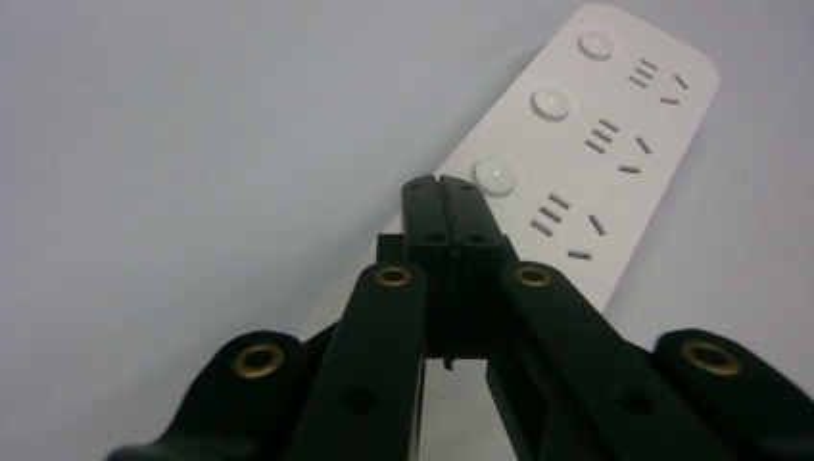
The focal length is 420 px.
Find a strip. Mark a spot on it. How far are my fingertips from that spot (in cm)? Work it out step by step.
Where the fingertips would meet: pixel (425, 212), depth: about 10.8 cm
Strip: pixel (615, 145), depth: about 15.5 cm
Ahead = object depth - fingertip depth = 15.5 - 10.8 = 4.7 cm
Right of the fingertips: about 7.3 cm
Down from the fingertips: about -2.7 cm
Total distance = sqrt(ahead^2 + right^2 + down^2) = sqrt(4.7^2 + 7.3^2 + (-2.7)^2) = 9.1 cm
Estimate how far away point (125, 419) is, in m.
0.128
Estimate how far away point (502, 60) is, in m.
0.212
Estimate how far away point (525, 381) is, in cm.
7.0
